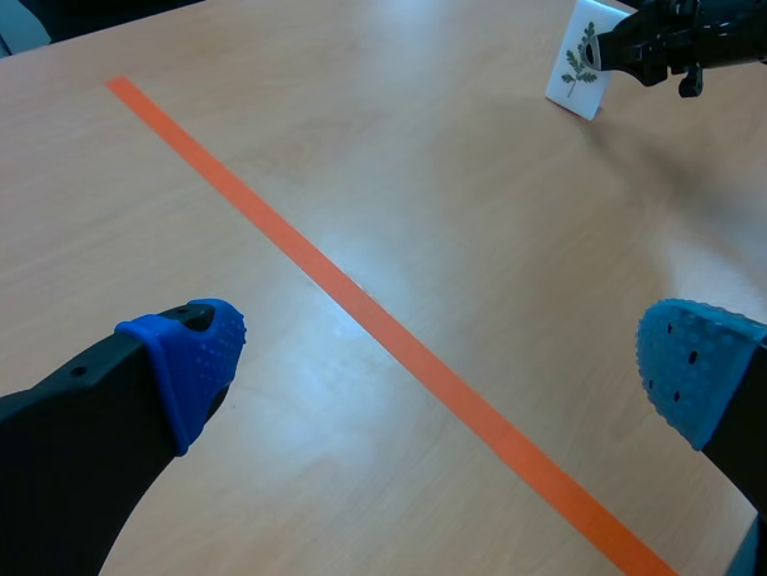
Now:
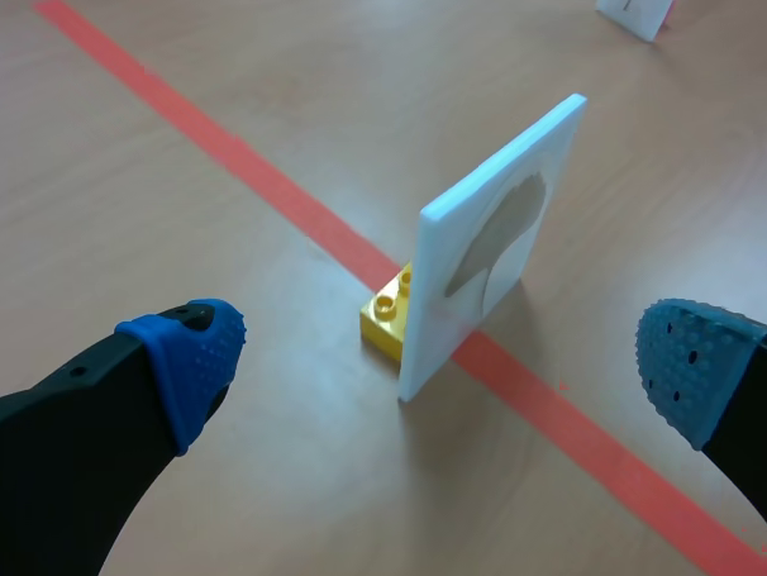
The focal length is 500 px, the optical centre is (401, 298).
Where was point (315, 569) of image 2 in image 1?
[291, 493]
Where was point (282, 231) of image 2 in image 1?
[284, 265]
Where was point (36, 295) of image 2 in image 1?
[108, 303]
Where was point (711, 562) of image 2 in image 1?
[561, 505]
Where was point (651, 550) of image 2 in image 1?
[520, 495]
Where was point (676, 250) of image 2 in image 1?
[574, 291]
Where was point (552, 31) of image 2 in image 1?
[508, 112]
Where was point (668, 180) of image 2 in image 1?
[579, 237]
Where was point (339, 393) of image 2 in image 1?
[316, 381]
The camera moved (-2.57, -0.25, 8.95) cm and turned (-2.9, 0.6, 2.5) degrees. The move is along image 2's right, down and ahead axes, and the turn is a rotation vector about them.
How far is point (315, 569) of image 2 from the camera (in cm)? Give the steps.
Same point in image 1: (291, 493)
Lens distortion: small
Without the rotation = (291, 493) rotated by (2.9, -0.6, -2.5) degrees = (296, 469)
Shift in y = 469 - 569 = -100 px
Pixels from centre = 469 - 298 = 171 px
Depth = (focal length · move down - pixels from centre · move ahead) / shift = (500 · (-0.25) - 171 · 8.95) / (-100) = (-125 - 1530.45) / (-100) = -1655.45 / (-100) = 16.6 cm
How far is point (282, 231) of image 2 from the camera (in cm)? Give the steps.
Same point in image 1: (284, 265)
Lens distortion: small
Without the rotation = (284, 265) rotated by (2.9, -0.6, -2.5) degrees = (276, 245)
Shift in y = 245 - 231 = 14 px
Pixels from centre = 245 - 298 = -53 px
Depth = (focal length · move down - pixels from centre · move ahead) / shift = (500 · (-0.25) - (-53) · 8.95) / 14 = (-125 - (-474.35)) / 14 = 349.35 / 14 = 25.0 cm
